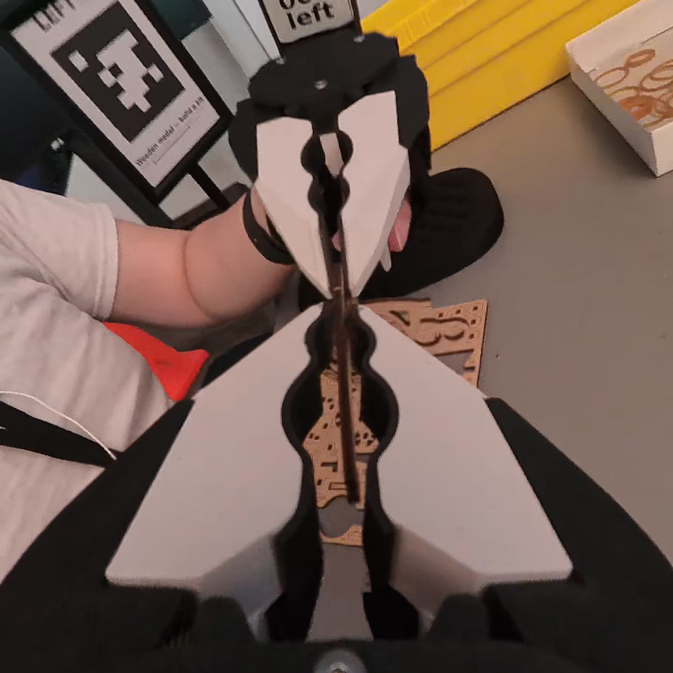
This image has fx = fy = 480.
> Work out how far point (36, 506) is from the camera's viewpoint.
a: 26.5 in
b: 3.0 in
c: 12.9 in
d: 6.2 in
c
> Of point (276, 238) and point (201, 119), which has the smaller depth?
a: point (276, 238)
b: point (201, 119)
a
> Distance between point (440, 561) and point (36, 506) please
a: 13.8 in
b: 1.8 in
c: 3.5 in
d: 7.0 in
a
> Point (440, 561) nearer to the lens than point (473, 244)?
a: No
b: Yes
b
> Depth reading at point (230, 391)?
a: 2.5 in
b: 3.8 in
b
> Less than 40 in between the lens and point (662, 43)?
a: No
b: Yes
b
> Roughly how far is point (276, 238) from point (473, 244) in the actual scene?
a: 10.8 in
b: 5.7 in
b
